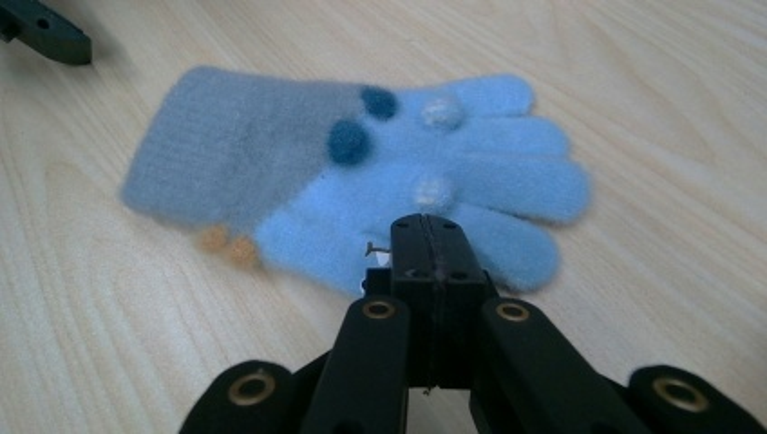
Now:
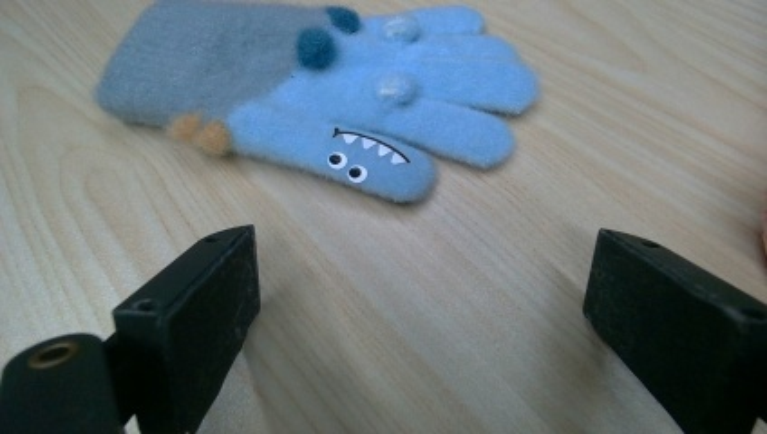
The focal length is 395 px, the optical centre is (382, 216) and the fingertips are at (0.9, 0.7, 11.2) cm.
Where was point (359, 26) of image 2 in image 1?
[395, 109]
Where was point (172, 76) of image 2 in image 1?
[198, 180]
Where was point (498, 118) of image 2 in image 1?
[544, 228]
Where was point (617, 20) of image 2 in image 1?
[686, 94]
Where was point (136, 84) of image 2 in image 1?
[162, 188]
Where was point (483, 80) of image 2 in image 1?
[531, 184]
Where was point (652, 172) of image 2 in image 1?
[710, 301]
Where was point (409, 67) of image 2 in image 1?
[450, 165]
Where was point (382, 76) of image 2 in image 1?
[420, 178]
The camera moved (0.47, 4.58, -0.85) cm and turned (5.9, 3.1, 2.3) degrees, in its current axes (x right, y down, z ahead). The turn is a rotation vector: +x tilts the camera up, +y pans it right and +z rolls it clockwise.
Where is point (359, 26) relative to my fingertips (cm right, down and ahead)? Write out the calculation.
Match in image 1: (395, 109)
Lens distortion: small
Corrected for the turn = (395, 109) rotated by (-5.9, -3.1, -2.3) degrees = (370, 152)
Disparity in y = 152 − 26 = 126 px
Pixels from centre = 152 − 216 = -64 px
Depth = (focal length × move down − pixels from centre × move ahead) ÷ disparity = (395 × 4.58 − (-64) × (-0.85)) ÷ 126 = (1809.1 − 54.4) ÷ 126 = 1754.7 ÷ 126 = 13.9 cm
Right of the camera = (x − centre x) × depth ÷ focal length = (359 − 382) × 13.9 ÷ 395 = -0.8 cm
Down from the camera = (y − centre y) × depth ÷ focal length = (26 − 216) × 13.9 ÷ 395 = -6.7 cm
Offset = (right, down, depth) − fingertips = (-0.8, -6.7, 13.9) − (0.9, 0.7, 11.2) = (-1.7, -7.4, 2.7) cm
Between the fingers? no
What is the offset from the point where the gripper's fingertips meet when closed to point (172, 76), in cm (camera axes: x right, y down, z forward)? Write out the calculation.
Match in image 1: (198, 180)
Lens distortion: small
Corrected for the turn = (198, 180) rotated by (-5.9, -3.1, -2.3) degrees = (171, 228)
Disparity in y = 228 − 76 = 152 px
Pixels from centre = 228 − 216 = 12 px
Depth = (focal length × move down − pixels from centre × move ahead) ÷ disparity = (395 × 4.58 − 12 × (-0.85)) ÷ 152 = (1809.1 − (-10.2)) ÷ 152 = 1819.3 ÷ 152 = 12.0 cm
Right of the camera = (x − centre x) × depth ÷ focal length = (172 − 382) × 12.0 ÷ 395 = -6.4 cm
Down from the camera = (y − centre y) × depth ÷ focal length = (76 − 216) × 12.0 ÷ 395 = -4.3 cm
Offset = (right, down, depth) − fingertips = (-6.4, -4.3, 12.0) − (0.9, 0.7, 11.2) = (-7.3, -5.0, 0.8) cm
Between the fingers? no
